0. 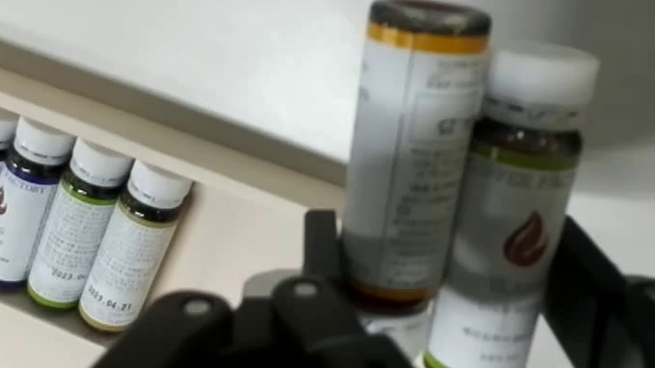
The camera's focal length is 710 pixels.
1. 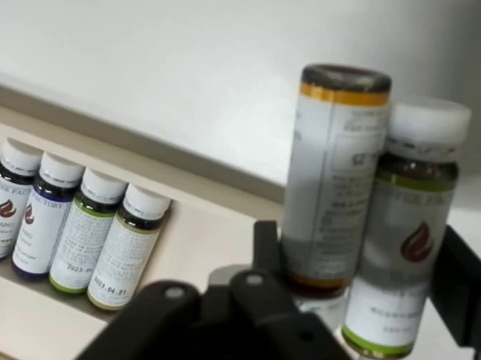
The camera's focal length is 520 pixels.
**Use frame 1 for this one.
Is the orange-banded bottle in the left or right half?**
right

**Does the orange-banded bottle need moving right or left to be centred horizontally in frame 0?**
left

